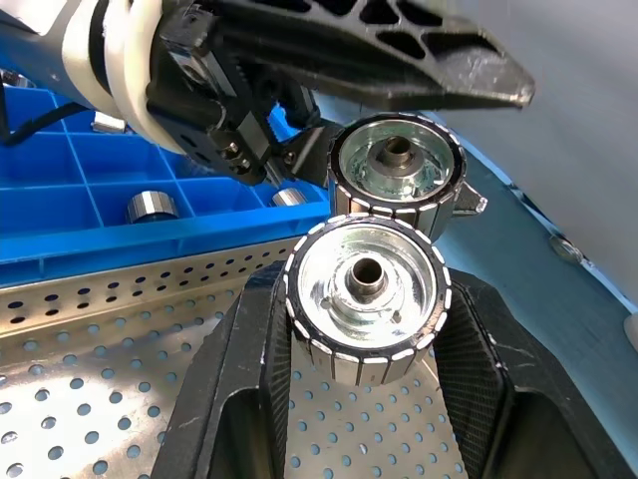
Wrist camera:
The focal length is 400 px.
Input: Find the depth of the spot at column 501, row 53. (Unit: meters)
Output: 0.08 m
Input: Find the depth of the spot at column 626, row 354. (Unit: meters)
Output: 0.44 m
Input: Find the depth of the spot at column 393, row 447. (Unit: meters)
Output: 0.25 m
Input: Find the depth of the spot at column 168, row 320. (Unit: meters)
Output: 0.24 m
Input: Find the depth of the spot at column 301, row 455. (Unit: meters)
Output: 0.22 m
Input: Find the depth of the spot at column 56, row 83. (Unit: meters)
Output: 0.13 m
